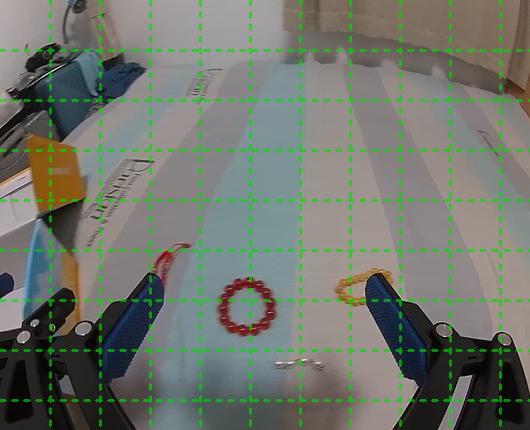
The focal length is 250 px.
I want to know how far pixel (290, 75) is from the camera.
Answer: In camera coordinates, pixel (290, 75) has a depth of 81.1 centimetres.
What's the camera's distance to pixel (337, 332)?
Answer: The estimated depth of pixel (337, 332) from the camera is 25.8 centimetres.
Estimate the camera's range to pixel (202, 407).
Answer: In camera coordinates, pixel (202, 407) has a depth of 20.5 centimetres.
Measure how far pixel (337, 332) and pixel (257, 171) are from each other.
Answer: Pixel (337, 332) and pixel (257, 171) sit about 32.3 centimetres from each other.
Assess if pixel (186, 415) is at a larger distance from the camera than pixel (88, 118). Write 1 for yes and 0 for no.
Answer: 0
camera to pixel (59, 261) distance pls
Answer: Along the camera's viewing axis, pixel (59, 261) is 27.0 centimetres out.
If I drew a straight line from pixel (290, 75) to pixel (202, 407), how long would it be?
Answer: The estimated distance from pixel (202, 407) to pixel (290, 75) is 95.2 centimetres.
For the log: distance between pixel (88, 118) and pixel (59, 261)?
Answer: A string stretched from pixel (88, 118) to pixel (59, 261) would measure 79.6 centimetres.
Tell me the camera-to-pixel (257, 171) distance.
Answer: From where the picture was taken, pixel (257, 171) is about 47.4 centimetres away.
